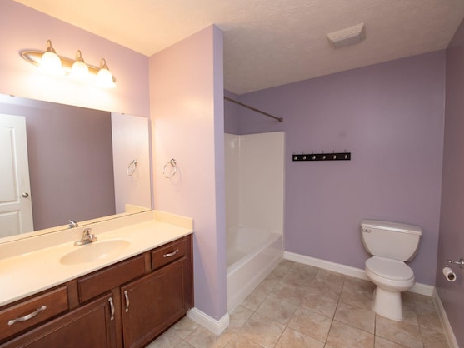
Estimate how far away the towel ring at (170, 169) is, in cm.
184.8
